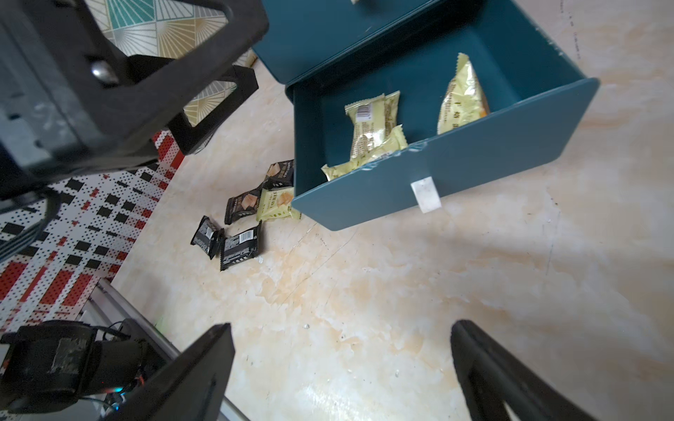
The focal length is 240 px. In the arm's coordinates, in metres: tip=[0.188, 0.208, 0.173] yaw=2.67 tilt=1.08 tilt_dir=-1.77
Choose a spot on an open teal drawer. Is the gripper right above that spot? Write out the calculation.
Open teal drawer: pixel (474, 146)
Going straight down, the gripper lands at: (419, 354)
Error right in the image ≈ 0.074 m
Error up in the image ≈ 0.101 m
Image right, in the arm's axes = (cos(yaw), sin(yaw)) = (cos(2.67), sin(2.67)) = (-0.891, 0.454)
Image up, in the arm's axes = (-sin(yaw), cos(yaw)) = (-0.454, -0.891)
Move = error right × image right + error up × image up = 0.074 × (-0.891, 0.454) + 0.101 × (-0.454, -0.891) = (-0.112, -0.056) m
Target = tip + move = (0.188, 0.208) + (-0.112, -0.056) = (0.076, 0.152) m
Length of the move = √((-0.112)² + (-0.056)²) = 0.125 m
Lined up (within 0.02 m)? 0.125 ≥ 0.02, so no
